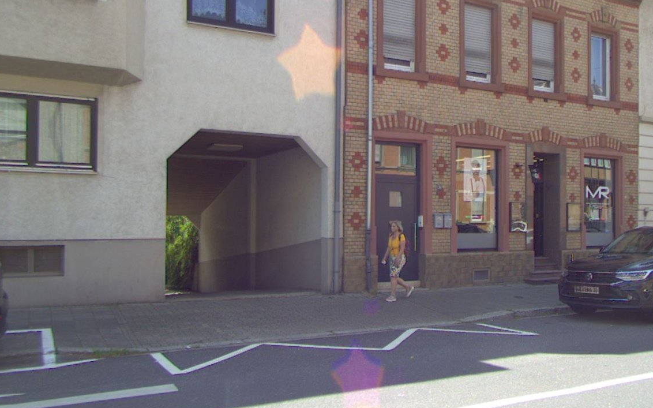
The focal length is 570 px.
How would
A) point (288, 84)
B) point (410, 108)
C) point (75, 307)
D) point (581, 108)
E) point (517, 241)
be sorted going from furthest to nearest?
point (581, 108) → point (517, 241) → point (410, 108) → point (288, 84) → point (75, 307)

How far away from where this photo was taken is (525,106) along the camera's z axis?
1416 centimetres

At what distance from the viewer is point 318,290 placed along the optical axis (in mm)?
11963

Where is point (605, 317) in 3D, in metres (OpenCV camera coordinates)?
(4.95, 1.93, 9.81)

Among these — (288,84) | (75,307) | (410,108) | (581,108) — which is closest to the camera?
(75,307)

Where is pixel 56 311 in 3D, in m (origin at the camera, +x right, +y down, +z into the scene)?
(-4.29, 1.66, 9.28)

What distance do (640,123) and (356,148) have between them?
30.7 feet

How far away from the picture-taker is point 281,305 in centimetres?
1042

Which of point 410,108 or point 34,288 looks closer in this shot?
point 34,288

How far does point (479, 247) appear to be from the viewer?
13717 mm

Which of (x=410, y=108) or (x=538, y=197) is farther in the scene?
(x=538, y=197)

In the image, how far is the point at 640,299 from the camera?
8.82 meters

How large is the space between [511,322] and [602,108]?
28.6ft

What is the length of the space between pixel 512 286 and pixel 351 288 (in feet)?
13.3

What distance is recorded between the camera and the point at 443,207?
13.0 metres

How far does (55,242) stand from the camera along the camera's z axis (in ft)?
32.3

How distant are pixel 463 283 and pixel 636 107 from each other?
774 centimetres

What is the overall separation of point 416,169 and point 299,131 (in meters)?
2.94

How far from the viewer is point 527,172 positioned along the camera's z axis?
1360 cm

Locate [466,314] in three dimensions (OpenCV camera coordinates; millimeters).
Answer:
(2521, 1901, 10023)

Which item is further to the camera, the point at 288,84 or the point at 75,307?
the point at 288,84

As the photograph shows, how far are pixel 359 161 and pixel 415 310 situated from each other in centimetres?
336

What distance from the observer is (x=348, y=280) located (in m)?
11.9
